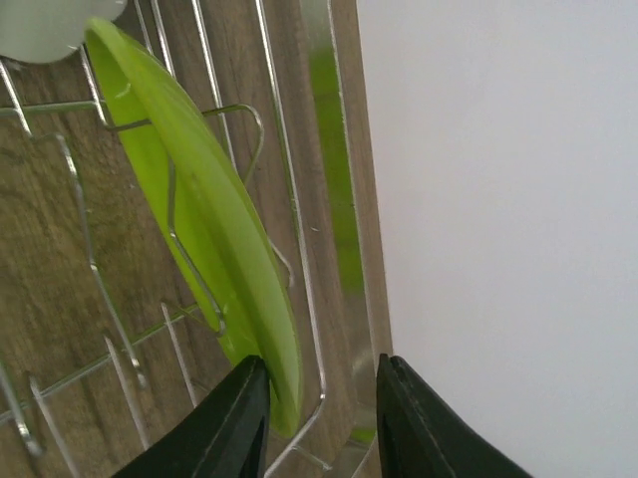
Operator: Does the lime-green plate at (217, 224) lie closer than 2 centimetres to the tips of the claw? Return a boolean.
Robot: False
